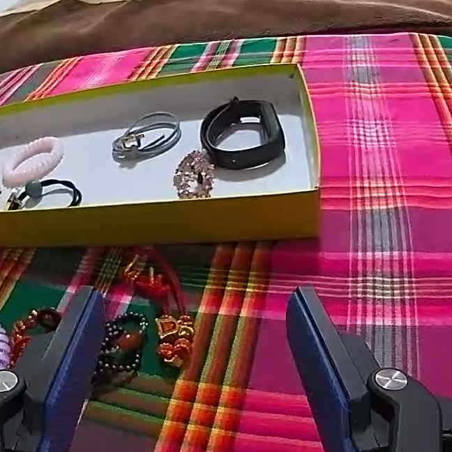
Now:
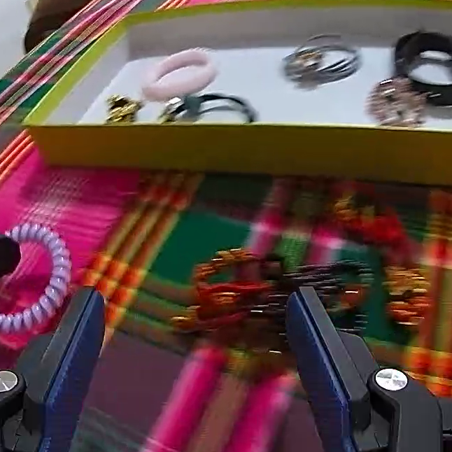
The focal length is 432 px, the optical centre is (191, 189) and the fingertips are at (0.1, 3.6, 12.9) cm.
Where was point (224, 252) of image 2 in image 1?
[35, 312]
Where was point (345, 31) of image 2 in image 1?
[174, 107]
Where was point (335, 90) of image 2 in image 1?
[152, 165]
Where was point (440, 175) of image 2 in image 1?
[228, 233]
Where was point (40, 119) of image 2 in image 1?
out of view
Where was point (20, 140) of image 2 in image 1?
out of view
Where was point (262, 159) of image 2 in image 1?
[81, 233]
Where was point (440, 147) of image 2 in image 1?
[222, 210]
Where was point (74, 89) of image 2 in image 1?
out of view
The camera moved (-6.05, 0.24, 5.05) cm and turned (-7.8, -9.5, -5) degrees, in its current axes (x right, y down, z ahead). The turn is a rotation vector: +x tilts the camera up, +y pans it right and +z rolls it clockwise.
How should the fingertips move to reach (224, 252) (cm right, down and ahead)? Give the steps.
Match in image 1: (35, 312)
Lens distortion: too large to triangulate
Estimated depth ≈ 17.0 cm
Right of the camera = (x − centre x) × depth / focal length = (224 − 191) × 17.0 / 432 = 1.3 cm
Down from the camera = (y − centre y) × depth / focal length = (252 − 189) × 17.0 / 432 = 2.5 cm
Offset = (right, down, depth) − fingertips = (1.3, 2.5, 17.0) − (0.1, 3.6, 12.9) = (1.2, -1.1, 4.1) cm
Between the fingers? no
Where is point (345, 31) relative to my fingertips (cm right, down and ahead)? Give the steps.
Match in image 1: (174, 107)
Lens distortion: too large to triangulate
Estimated depth ≈ 27.8 cm
Right of the camera ≈ 10.9 cm
Down from the camera ≈ -11.2 cm
Offset = (right, down, depth) − fingertips = (10.9, -11.2, 27.8) − (0.1, 3.6, 12.9) = (10.8, -14.8, 14.9) cm
Between the fingers? no
